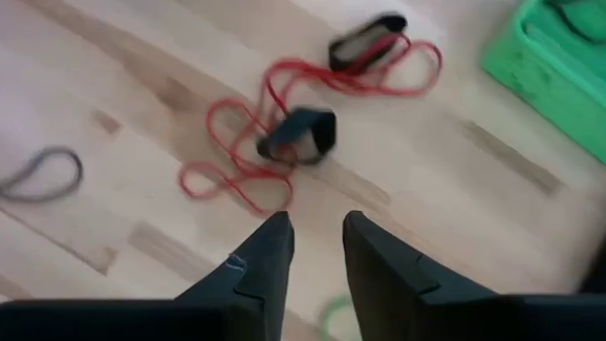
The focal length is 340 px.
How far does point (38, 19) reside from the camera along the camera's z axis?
0.700 ft

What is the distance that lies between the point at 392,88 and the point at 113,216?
0.667ft

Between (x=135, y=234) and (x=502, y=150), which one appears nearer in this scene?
(x=135, y=234)

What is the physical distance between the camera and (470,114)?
9.46 inches

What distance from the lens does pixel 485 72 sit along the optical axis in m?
0.242

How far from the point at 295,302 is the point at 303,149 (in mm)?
101

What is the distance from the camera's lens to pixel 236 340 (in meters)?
0.037

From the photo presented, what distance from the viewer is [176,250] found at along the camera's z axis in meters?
0.218

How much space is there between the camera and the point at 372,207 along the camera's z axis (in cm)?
23.2

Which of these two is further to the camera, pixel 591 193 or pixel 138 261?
pixel 591 193

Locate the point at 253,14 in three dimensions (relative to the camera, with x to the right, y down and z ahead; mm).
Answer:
(-34, -105, 228)

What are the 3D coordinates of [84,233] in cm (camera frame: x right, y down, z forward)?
(-14.0, 4.0, 21.2)

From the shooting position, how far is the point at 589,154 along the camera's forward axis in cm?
24.7

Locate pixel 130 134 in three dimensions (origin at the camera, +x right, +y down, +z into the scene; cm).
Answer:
(-11.2, -2.3, 21.7)

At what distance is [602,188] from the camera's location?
0.813ft

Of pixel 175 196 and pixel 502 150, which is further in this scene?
pixel 502 150

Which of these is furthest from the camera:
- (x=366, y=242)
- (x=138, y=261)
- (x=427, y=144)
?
(x=427, y=144)

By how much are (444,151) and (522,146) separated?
2.26 inches

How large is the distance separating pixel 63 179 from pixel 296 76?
0.543ft

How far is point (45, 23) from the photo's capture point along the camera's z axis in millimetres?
214

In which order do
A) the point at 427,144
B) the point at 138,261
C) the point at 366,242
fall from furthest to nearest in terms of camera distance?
1. the point at 427,144
2. the point at 138,261
3. the point at 366,242

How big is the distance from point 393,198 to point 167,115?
160mm

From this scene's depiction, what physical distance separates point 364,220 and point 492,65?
0.616ft
